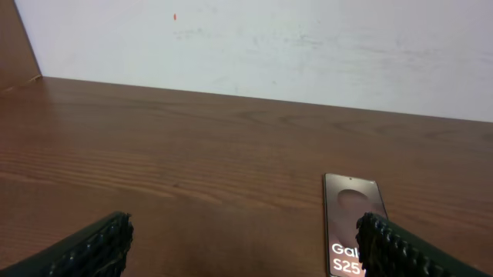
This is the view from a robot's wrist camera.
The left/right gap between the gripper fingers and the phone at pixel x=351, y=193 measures 14.6cm right.
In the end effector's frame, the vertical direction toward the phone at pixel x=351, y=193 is down.
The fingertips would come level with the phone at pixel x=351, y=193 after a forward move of 21.2cm.
